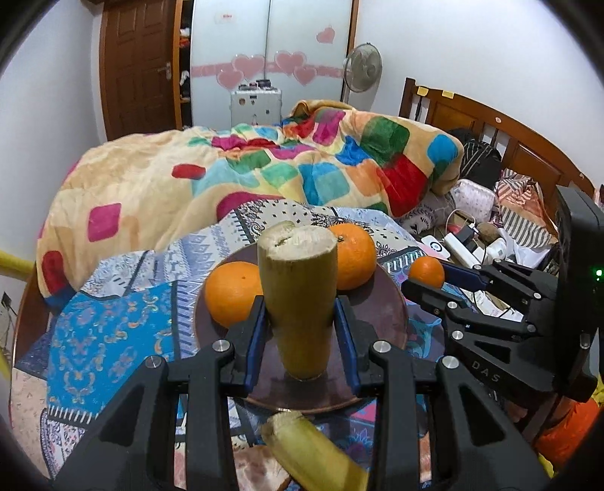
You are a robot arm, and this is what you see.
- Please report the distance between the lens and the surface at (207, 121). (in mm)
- about 1599 mm
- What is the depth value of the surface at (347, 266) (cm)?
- about 20.3 cm
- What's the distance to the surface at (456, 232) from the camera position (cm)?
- about 63.3 cm
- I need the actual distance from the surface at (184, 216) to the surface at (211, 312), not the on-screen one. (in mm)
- about 265 mm
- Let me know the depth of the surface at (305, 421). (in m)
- about 0.112 m
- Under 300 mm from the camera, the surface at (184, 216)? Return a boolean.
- false
